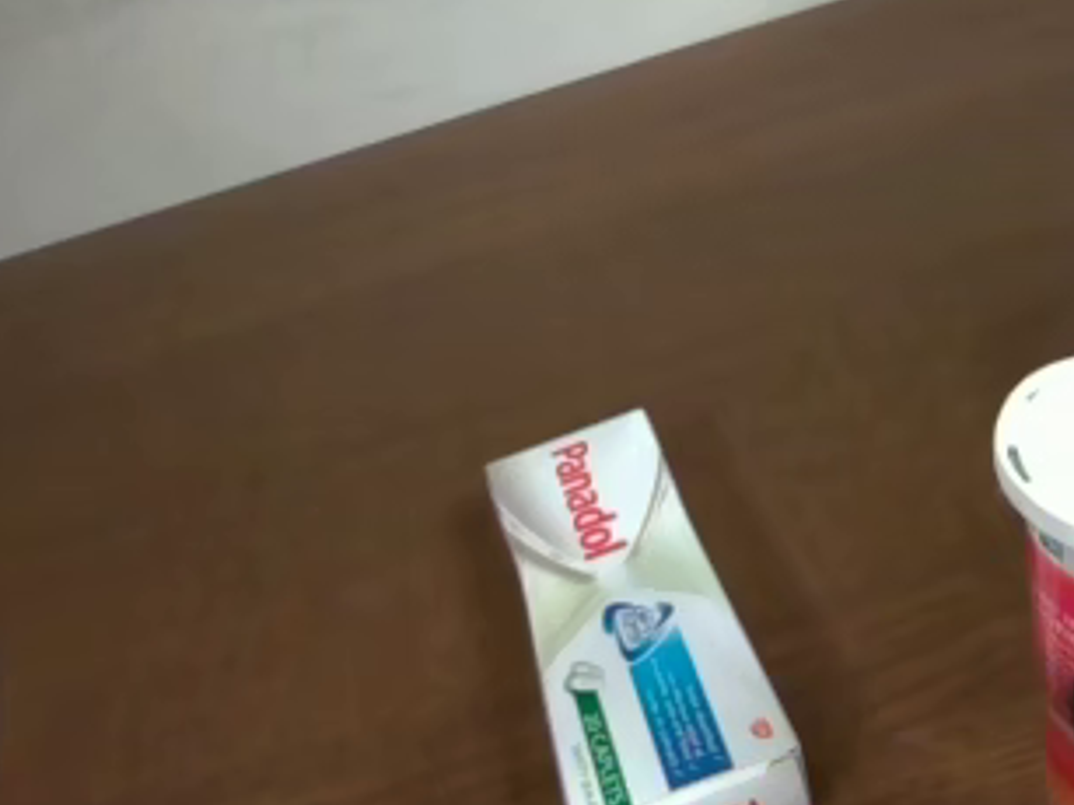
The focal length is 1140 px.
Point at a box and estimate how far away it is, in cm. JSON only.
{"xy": [669, 729], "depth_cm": 24.7}
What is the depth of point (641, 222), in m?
0.483
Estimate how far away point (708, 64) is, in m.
0.597
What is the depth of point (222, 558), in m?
0.379
